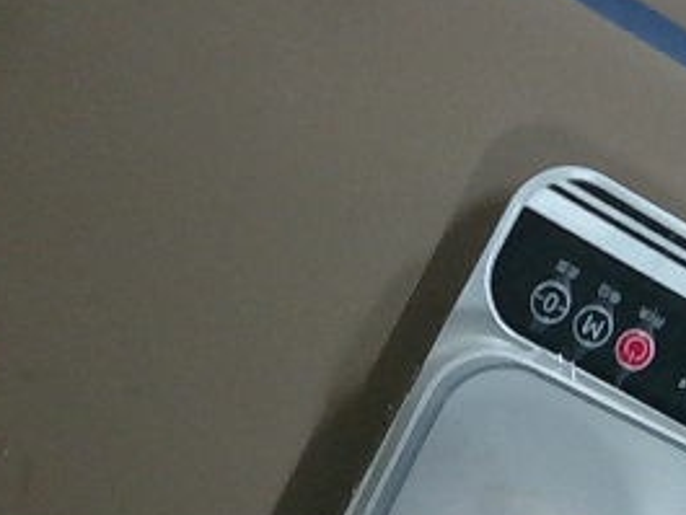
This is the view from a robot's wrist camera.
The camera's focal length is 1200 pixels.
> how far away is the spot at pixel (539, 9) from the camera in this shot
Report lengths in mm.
354 millimetres.
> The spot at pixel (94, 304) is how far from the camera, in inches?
13.7 inches.
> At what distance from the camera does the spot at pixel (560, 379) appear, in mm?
327 millimetres.
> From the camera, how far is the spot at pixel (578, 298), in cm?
34.1 centimetres.
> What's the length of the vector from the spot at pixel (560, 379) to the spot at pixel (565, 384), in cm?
0.2 centimetres.
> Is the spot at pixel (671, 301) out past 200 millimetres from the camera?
Yes.
